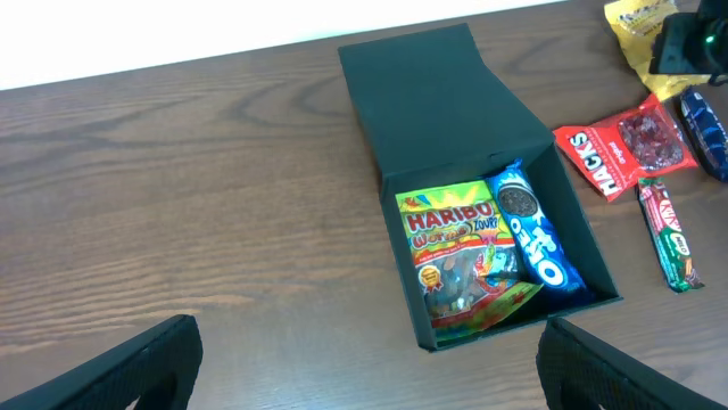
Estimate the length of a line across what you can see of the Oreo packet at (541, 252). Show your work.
True span: about 15.4 cm
Endpoints: (501, 173), (565, 297)
Apparent span = sqrt((565 - 501)^2 + (297 - 173)^2) = 140 px
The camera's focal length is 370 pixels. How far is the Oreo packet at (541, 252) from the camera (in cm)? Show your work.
Distance = focal length * true span / apparent span = 370 * 15.4 / 140 = 40.7 cm
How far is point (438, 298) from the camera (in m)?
0.410
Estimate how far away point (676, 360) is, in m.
0.421
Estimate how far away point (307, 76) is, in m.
0.525
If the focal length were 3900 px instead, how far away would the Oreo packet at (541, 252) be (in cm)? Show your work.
Distance = focal length * true span / apparent span = 3900 * 15.4 / 140 = 429.0 cm
